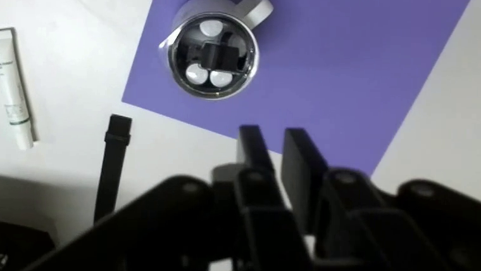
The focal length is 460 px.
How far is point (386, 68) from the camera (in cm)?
53.6
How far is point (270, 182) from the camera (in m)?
0.12
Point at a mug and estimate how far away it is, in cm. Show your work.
Pixel: (209, 50)
Edge pixels: (172, 31), (258, 52)
Size in the image = √((258 - 172)² + (52 - 31)²) = 89 px
True size ≈ 8.1 cm
Depth = focal length · true size / size in the image = 460 · 8.1 / 89 = 41.9 cm
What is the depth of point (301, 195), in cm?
14.7
